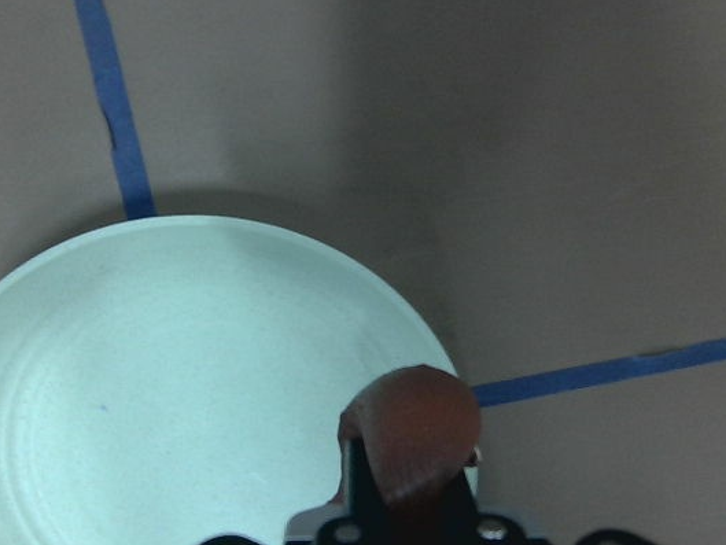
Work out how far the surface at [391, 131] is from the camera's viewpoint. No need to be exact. 0.23 metres.
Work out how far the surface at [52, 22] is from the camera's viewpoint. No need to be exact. 0.21 metres.
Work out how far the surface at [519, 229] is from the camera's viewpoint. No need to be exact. 0.24 metres.
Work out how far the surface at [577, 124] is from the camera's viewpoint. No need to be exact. 0.23 metres.
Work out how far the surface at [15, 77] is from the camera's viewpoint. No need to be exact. 0.21 metres.
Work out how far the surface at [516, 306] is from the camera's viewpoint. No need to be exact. 0.25 metres.
